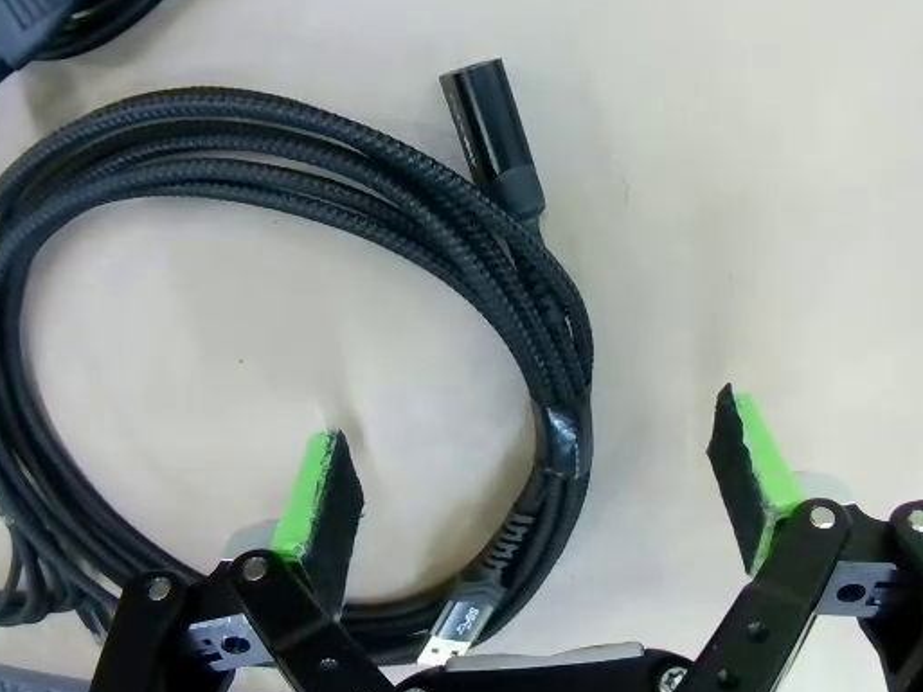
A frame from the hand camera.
Input: Could you tell me how long the plug located at (477, 90) is in the real world? Tell me briefly.
Output: 1.2 in end to end.
Input: Please work out how wide the plug located at (477, 90) is. Tell me briefly.
Output: About 0.5 in across.
